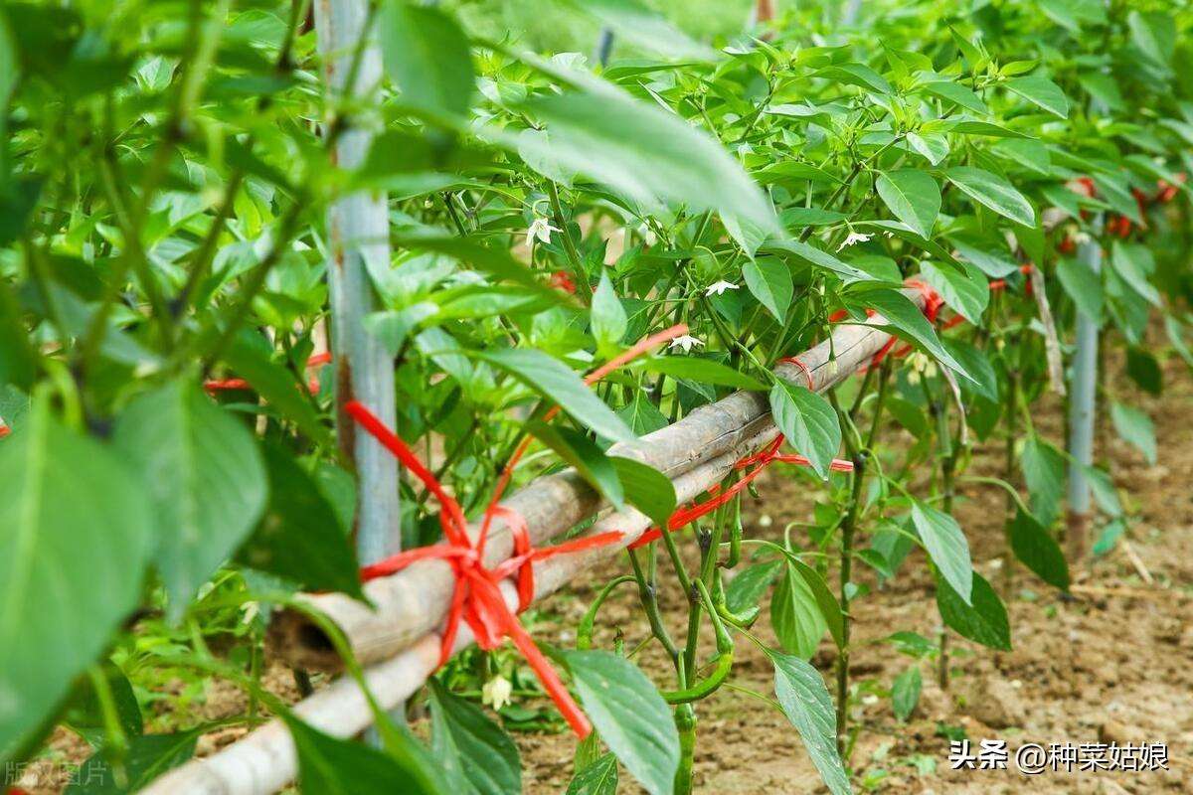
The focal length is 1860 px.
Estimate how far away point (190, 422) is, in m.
0.824
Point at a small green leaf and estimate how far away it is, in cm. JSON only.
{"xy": [560, 389], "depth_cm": 95.0}
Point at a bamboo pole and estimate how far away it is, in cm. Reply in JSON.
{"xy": [551, 515], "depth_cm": 109.8}
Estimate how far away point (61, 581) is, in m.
0.751
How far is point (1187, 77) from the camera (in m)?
2.300
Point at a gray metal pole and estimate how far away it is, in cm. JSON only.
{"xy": [1082, 406], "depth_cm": 246.1}
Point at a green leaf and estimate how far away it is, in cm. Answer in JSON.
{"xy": [648, 154], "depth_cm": 81.4}
